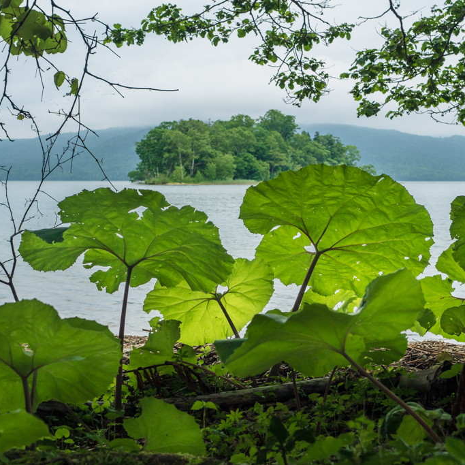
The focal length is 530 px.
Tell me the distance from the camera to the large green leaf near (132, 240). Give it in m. 2.30
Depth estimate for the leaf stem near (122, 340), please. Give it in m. 2.08
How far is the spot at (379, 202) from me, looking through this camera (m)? 2.44
